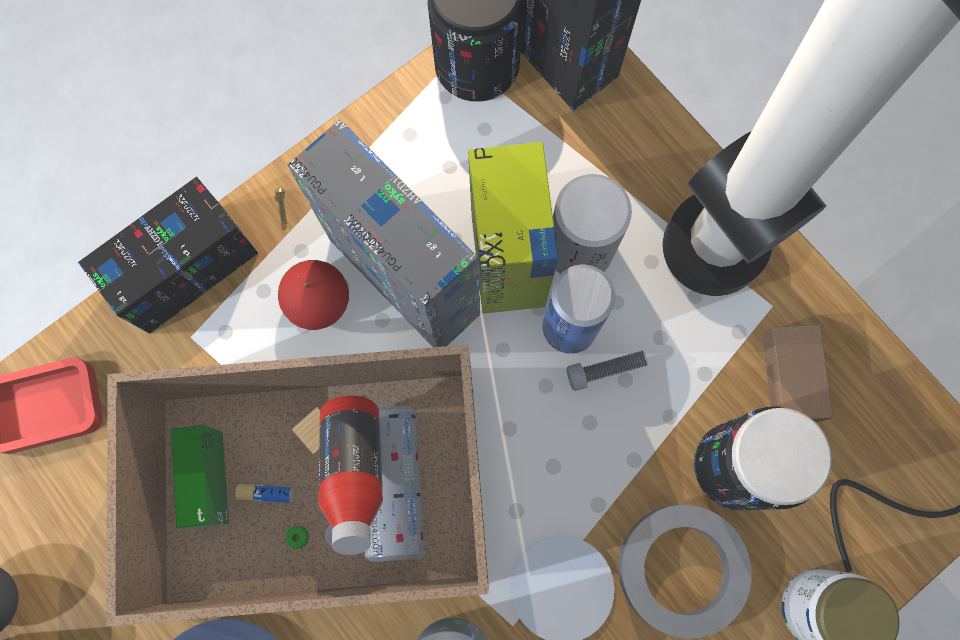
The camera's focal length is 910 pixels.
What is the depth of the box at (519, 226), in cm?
73.0
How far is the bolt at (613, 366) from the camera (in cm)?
87.5
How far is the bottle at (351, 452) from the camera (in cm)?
76.1
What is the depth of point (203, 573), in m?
0.832
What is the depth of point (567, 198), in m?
0.781
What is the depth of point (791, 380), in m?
0.835
